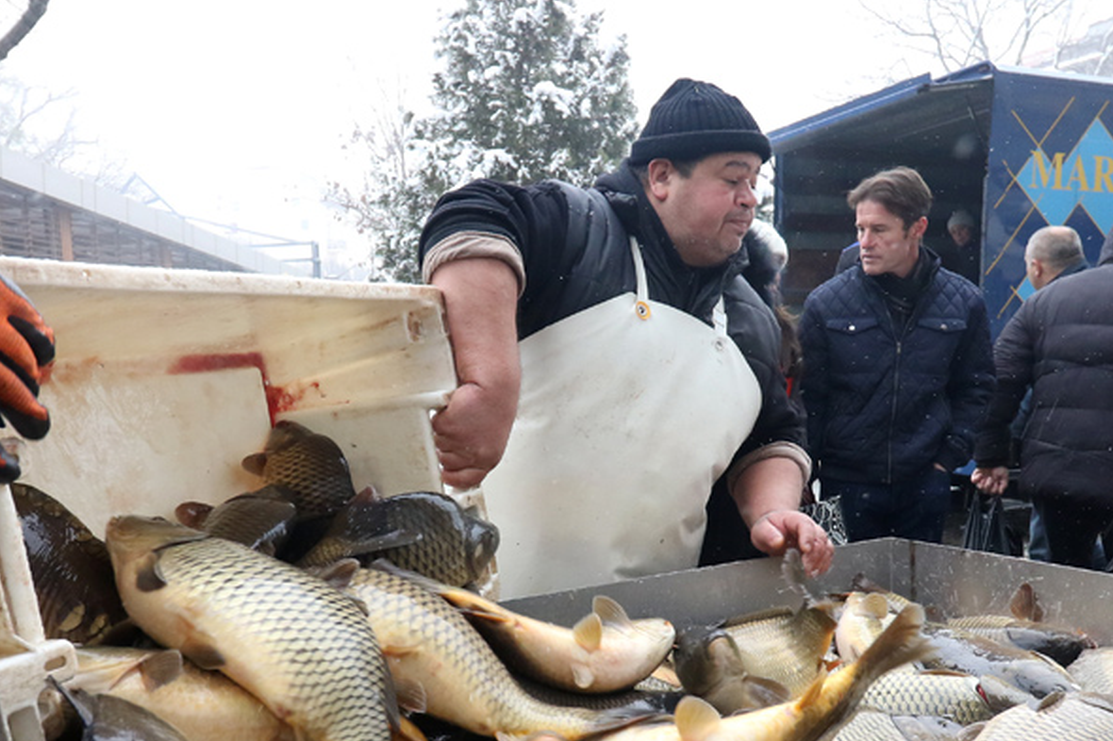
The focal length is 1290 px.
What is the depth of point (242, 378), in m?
1.605
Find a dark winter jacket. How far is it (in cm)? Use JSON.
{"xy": [604, 270], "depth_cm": 181.0}
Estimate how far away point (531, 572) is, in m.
1.905
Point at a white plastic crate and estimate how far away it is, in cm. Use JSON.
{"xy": [114, 459], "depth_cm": 148.1}
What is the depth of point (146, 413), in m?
1.520
